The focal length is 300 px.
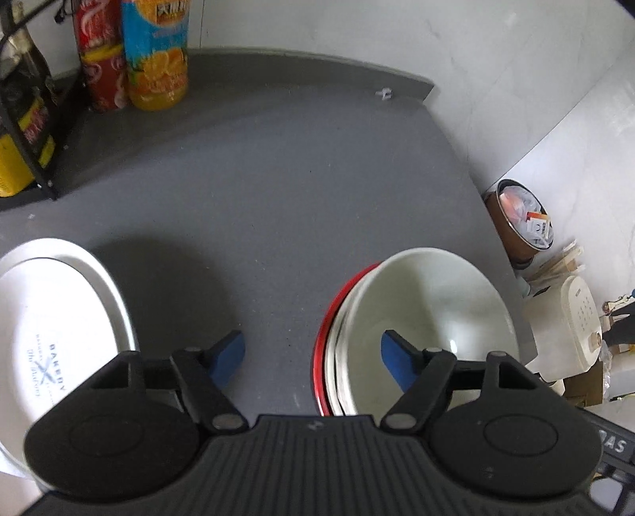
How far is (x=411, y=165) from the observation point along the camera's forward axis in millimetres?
387

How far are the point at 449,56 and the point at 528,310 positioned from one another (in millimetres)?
527

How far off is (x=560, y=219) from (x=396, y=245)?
30.26 inches

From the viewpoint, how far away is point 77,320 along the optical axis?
189mm

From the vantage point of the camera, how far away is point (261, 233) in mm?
280

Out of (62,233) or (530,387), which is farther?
(62,233)

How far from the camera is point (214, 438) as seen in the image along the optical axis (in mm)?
52

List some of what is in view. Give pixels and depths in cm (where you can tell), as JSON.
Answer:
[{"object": "orange drink bottle", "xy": [156, 52], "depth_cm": 22.9}, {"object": "black wire rack", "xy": [20, 143]}, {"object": "red bowl", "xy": [324, 337]}, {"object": "white plate", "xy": [48, 317]}, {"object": "grey counter", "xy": [278, 178], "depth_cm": 31.2}]

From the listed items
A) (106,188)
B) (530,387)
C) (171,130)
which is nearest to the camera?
(530,387)

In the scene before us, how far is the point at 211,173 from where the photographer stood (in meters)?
0.29

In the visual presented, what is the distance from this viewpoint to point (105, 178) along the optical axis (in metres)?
0.26

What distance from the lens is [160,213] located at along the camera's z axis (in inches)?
10.17

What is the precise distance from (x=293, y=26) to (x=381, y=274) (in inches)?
15.00

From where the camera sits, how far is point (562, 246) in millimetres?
673

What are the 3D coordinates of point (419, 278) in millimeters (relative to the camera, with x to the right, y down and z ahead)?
(71, 9, 189)

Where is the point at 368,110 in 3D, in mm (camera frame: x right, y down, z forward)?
(86, -241, 415)

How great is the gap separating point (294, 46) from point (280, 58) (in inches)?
1.22
